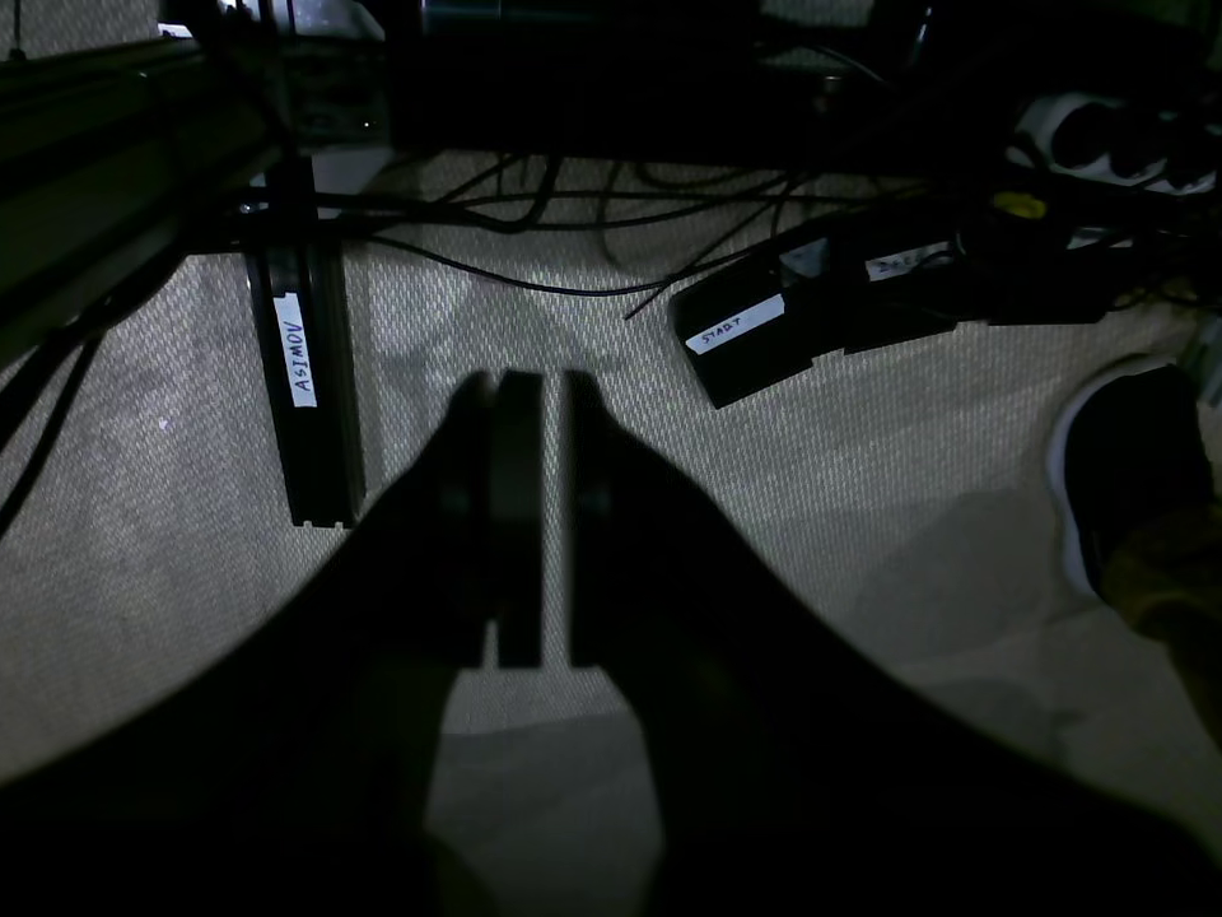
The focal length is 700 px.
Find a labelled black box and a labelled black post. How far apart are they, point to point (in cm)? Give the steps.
Labelled black box: pixel (744, 338), depth ≈ 57.9 cm
Labelled black post: pixel (294, 349), depth ≈ 57.1 cm
Offset across the image ≈ 37.0 cm
Depth offset = 57.9 - 57.1 = 0.8 cm
Straight-line distance = sqrt(offset across the image^2 + depth offset^2) = sqrt(37.0^2 + 0.8^2) = 37.0 cm
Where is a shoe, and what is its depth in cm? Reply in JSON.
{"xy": [1125, 464], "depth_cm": 63.3}
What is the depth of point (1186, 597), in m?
0.573
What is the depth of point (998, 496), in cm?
71.5
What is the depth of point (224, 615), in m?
0.743
